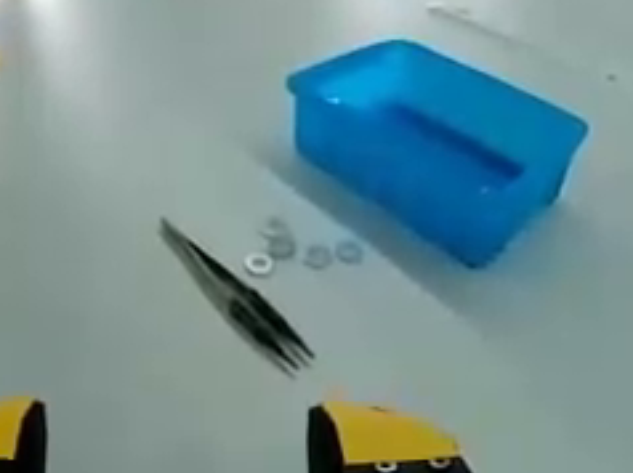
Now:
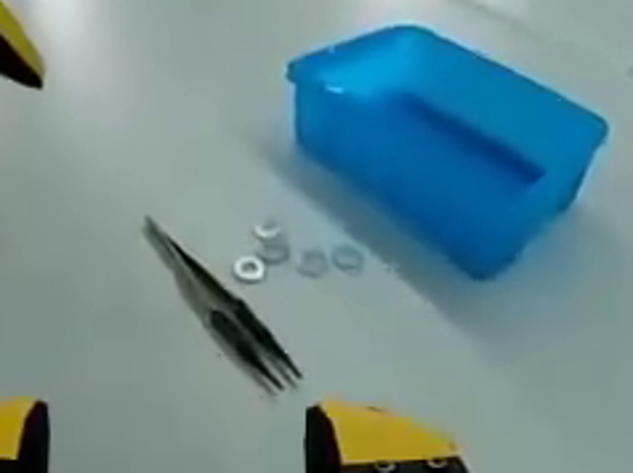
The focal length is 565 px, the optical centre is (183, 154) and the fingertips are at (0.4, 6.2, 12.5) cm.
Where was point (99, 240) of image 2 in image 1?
[114, 242]
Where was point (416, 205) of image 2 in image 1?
[409, 204]
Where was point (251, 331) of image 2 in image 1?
[265, 318]
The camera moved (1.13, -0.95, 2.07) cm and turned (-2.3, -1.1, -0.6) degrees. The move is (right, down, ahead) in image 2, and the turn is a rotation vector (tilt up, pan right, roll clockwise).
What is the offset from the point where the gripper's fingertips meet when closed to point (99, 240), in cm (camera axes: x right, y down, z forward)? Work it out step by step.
Same point in image 1: (114, 242)
Lens distortion: small
Without the rotation = (114, 242) rotated by (2.3, 1.1, 0.6) degrees = (125, 218)
Disparity in x = 125 - 99 = 26 px
Pixels from centre = 125 - 183 = -58 px
Depth = (focal length × move right - pixels from centre × move ahead) / disparity = (565 × 1.13 - (-58) × 2.07) / 26 = (638.45 - (-120.06)) / 26 = 758.51 / 26 = 29.2 cm
Right of the camera = (x - centre x) × depth / focal length = (99 - 183) × 29.2 / 565 = -4.3 cm
Down from the camera = (y - centre y) × depth / focal length = (240 - 154) × 29.2 / 565 = 4.4 cm
From the fingertips = (right, down, depth) - fingertips = (-4.3, 4.4, 29.2) - (0.4, 6.2, 12.5) = (-4.7, -1.8, 16.7) cm
Would closing now pinch that exact spot? no
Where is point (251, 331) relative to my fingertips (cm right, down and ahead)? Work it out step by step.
Same point in image 1: (265, 318)
Lens distortion: small
Without the rotation = (265, 318) rotated by (2.3, 1.1, 0.6) degrees = (274, 295)
Disparity in y = 295 - 331 = -36 px
Pixels from centre = 295 - 154 = 141 px
Depth = (focal length × move down - pixels from centre × move ahead) / disparity = (565 × (-0.95) - 141 × 2.07) / (-36) = (-536.75 - 291.87) / (-36) = -828.62 / (-36) = 23.0 cm
Right of the camera ≈ 2.8 cm
Down from the camera ≈ 7.5 cm
From the fingertips = (right, down, depth) - fingertips = (2.8, 7.5, 23.0) - (0.4, 6.2, 12.5) = (2.4, 1.3, 10.5) cm
Would closing now pinch that exact spot? no
